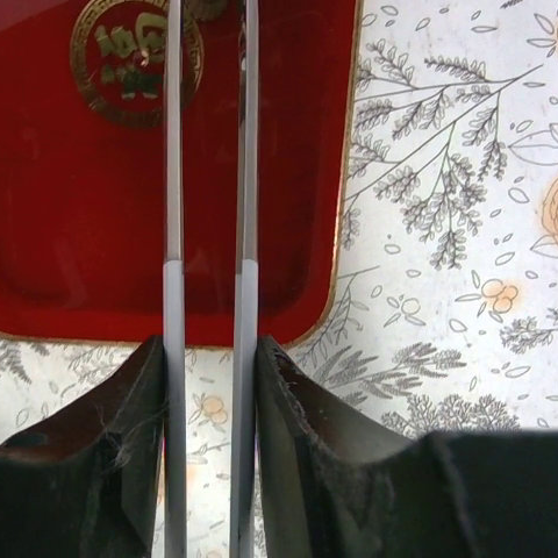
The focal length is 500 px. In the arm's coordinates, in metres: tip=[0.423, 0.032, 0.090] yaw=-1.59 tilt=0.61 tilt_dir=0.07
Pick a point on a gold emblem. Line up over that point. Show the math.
Gold emblem: at (131, 77)
Spot straight below the gripper: (222, 275)
Gap right in the image ≈ -0.039 m
Gap up in the image ≈ 0.085 m
Image right, in the arm's axes = (cos(yaw), sin(yaw)) = (cos(-1.59), sin(-1.59)) = (-0.019, -1.000)
Image up, in the arm's axes = (-sin(yaw), cos(yaw)) = (1.000, -0.019)
Move = gap right × image right + gap up × image up = -0.039 × (-0.019, -1.000) + 0.085 × (1.000, -0.019) = (0.086, 0.037) m
Goal = tip + move = (0.423, 0.032) + (0.086, 0.037) = (0.509, 0.069) m
Distance to move = √(0.086² + 0.037²) = 0.094 m
Lined up to begin with (within 0.02 m)? 0.094 ≥ 0.02, so no
